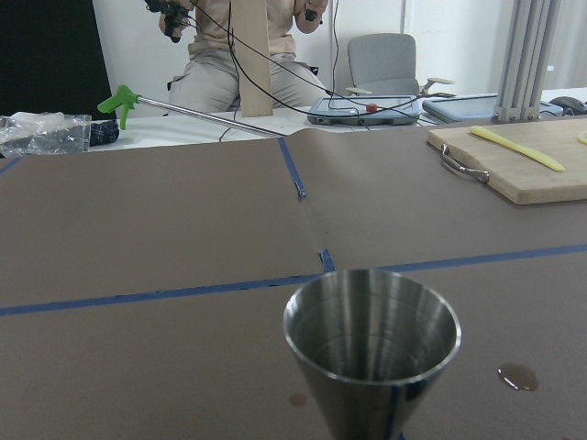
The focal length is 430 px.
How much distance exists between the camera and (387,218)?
42.3cm

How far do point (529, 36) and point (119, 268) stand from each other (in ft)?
2.180

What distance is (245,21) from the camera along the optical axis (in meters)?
1.158

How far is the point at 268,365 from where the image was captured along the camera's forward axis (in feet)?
0.849

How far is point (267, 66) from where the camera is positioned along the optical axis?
47.52 inches

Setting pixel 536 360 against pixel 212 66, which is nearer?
pixel 536 360

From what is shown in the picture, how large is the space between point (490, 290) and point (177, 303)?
23.1 cm

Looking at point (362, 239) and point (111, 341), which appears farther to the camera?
point (362, 239)

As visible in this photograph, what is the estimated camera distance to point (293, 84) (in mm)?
1516

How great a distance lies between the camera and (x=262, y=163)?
1.902 feet

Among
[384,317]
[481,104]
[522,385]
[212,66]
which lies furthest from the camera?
[212,66]

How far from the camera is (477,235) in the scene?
1.266 ft

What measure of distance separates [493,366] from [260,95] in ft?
3.620

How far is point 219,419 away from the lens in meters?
0.226

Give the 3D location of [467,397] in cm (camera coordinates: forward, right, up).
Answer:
(23.2, 9.4, -9.5)

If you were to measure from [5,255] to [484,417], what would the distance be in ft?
1.332

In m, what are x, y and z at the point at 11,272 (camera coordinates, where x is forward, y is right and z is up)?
(0.362, -0.240, -0.043)

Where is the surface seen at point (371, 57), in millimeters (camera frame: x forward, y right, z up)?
(2388, 436, 925)

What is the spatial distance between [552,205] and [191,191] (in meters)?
0.391

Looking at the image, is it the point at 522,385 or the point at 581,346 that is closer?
the point at 522,385

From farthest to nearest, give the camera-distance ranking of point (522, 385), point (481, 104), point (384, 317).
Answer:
point (481, 104) > point (522, 385) > point (384, 317)

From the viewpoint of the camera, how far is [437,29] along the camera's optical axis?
255.8cm

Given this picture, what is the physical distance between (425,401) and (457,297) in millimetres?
100
